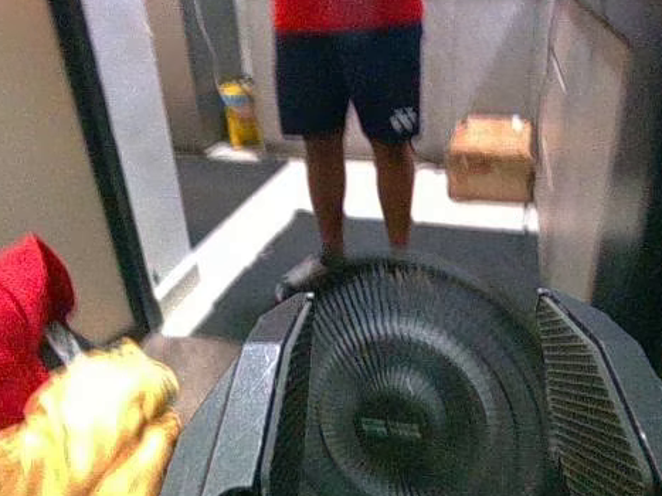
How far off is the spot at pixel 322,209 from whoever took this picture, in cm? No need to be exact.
146

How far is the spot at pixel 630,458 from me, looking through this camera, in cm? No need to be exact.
7

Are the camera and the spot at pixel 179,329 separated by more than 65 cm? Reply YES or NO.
YES.

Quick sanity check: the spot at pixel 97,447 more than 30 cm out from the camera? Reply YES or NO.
YES.

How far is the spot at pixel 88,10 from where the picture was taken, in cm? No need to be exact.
113

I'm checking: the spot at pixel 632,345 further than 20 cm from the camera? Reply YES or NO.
NO.

